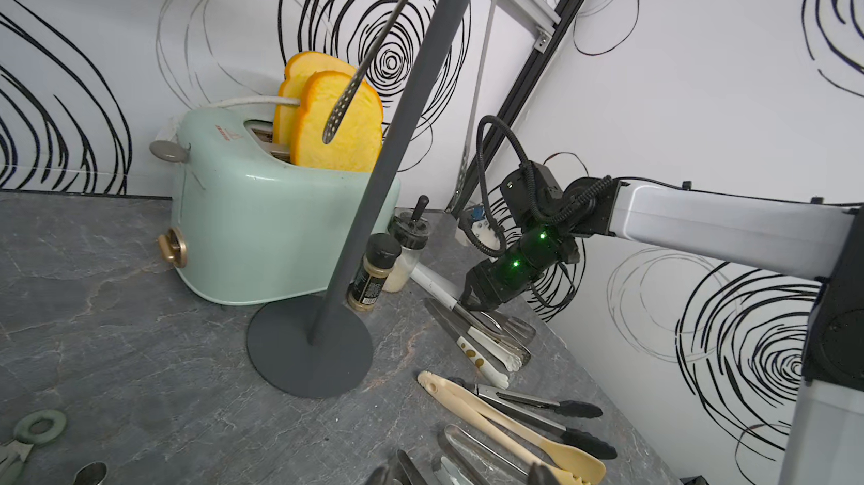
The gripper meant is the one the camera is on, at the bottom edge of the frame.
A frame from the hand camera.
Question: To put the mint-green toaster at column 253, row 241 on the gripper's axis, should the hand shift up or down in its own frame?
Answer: down

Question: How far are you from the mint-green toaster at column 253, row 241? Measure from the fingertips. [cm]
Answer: 32.2

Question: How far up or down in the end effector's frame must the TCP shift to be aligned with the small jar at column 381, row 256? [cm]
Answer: 8.0 down

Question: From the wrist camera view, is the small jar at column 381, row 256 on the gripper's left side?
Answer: Yes

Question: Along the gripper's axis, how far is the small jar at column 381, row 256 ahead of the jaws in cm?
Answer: 33.0

